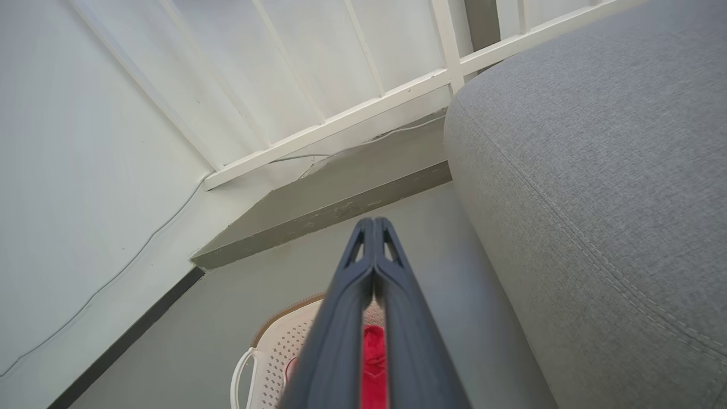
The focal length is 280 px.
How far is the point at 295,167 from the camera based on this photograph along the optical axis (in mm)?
1163

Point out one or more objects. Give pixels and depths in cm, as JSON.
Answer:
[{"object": "basket", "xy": [272, 351], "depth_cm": 51.5}]

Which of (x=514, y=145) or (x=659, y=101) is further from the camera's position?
(x=514, y=145)

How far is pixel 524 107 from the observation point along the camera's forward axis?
0.34 meters

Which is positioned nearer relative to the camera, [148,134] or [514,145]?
[514,145]

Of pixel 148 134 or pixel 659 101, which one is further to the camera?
pixel 148 134

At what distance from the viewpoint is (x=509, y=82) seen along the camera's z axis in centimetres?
39.0

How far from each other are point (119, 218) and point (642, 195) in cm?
111.0

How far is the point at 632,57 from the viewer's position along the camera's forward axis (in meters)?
0.29

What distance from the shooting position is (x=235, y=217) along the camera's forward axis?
41.30 inches

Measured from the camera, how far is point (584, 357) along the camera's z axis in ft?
0.70

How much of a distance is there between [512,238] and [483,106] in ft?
0.68

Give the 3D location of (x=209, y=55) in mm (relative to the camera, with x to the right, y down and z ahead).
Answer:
(-510, -492, 903)

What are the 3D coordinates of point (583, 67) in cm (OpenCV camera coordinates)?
(26.4, -16.4, 32.1)

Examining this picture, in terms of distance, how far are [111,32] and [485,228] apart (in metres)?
1.03

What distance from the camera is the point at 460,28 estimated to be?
93.1 centimetres

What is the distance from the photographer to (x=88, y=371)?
81.3cm

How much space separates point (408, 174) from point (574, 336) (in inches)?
24.51
